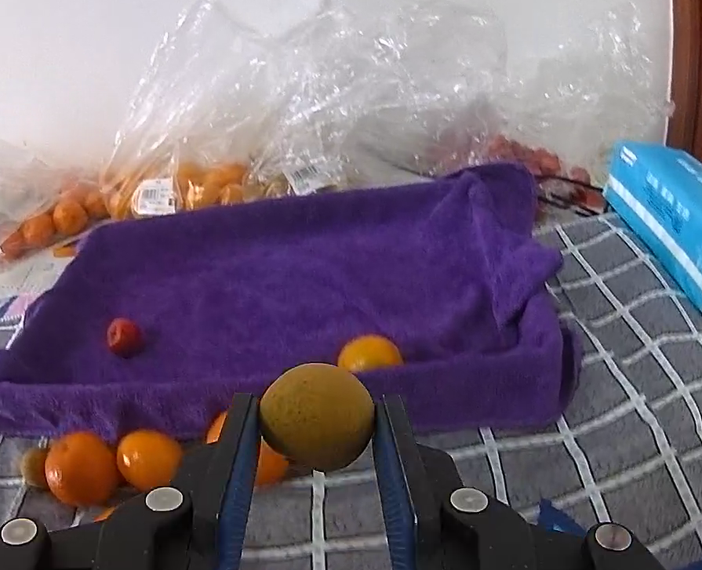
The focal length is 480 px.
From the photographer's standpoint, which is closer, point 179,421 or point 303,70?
point 179,421

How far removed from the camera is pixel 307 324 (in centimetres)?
30.7

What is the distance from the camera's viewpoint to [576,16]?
45.9 centimetres

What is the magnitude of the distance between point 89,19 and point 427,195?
17.11 inches

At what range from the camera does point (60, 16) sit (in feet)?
1.41

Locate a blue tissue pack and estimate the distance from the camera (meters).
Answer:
[696,223], 0.262 meters

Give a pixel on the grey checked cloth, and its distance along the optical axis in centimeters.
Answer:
[700, 459], 18.5 centimeters

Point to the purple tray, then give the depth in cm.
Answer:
(308, 263), 36.1 cm

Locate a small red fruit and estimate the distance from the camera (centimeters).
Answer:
(124, 337), 28.7 centimeters

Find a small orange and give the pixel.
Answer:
(369,354)

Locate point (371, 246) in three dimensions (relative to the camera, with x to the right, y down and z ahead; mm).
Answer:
(16, -30, 375)

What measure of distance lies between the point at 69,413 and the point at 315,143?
293mm

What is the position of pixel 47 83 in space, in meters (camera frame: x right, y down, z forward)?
(-0.371, -0.252, 0.474)

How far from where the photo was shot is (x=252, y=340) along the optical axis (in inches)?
11.81

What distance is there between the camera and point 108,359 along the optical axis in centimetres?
29.2

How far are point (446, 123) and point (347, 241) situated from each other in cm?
13.3

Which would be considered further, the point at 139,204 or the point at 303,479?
the point at 139,204

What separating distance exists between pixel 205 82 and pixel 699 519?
512 millimetres

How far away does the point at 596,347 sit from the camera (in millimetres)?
253

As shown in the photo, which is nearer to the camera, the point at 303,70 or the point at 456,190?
the point at 456,190

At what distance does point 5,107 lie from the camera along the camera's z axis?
0.48 m

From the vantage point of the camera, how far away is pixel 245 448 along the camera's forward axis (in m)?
0.09

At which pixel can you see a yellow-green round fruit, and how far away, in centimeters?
(318, 417), 10.8 centimeters
